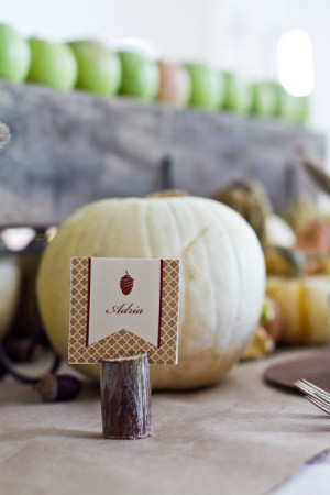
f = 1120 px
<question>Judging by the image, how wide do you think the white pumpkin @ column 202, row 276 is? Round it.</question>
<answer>7 inches</answer>
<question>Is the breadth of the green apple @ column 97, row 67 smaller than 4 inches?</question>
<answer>yep</answer>
